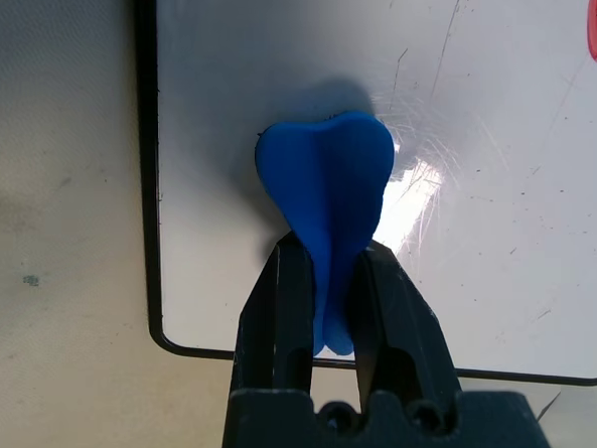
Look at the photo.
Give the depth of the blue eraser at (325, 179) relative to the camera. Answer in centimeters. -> 10.4
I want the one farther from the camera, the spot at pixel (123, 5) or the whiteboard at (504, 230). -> whiteboard at (504, 230)
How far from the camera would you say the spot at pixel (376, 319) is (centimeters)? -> 8.6
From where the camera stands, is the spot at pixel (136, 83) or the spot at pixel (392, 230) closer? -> spot at pixel (136, 83)
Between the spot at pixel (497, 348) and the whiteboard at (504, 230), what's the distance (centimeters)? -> 6.3
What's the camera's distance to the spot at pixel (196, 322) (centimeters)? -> 15.2
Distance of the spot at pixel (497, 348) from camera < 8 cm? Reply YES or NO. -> NO
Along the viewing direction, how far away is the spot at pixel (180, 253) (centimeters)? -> 13.4
